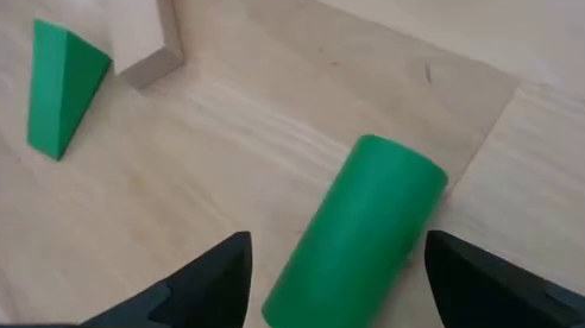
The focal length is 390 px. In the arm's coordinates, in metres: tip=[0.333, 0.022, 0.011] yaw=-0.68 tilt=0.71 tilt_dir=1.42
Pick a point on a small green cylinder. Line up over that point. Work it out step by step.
Small green cylinder: pixel (357, 246)
Spot straight below the gripper: (336, 244)
Offset right in the image ≈ 0.008 m
Offset up in the image ≈ -0.001 m
Image right, in the arm's axes = (cos(yaw), sin(yaw)) = (cos(-0.68), sin(-0.68)) = (0.778, -0.629)
Image up, in the arm's axes = (-sin(yaw), cos(yaw)) = (0.629, 0.778)
Move = offset right * image right + offset up * image up = 0.008 * (0.778, -0.629) + (-0.001) * (0.629, 0.778) = (0.006, -0.006) m
New position = tip + move = (0.333, 0.022) + (0.006, -0.006) = (0.339, 0.016) m
Distance to move = sqrt(0.006^2 + (-0.006)^2) = 0.008 m
Lined up before the move (within 0.02 m)? 0.008 < 0.02, so yes
